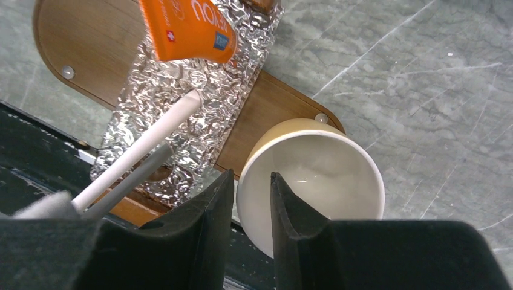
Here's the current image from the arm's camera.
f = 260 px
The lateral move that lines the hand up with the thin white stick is 0.043 m left.
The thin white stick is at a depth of 0.175 m.
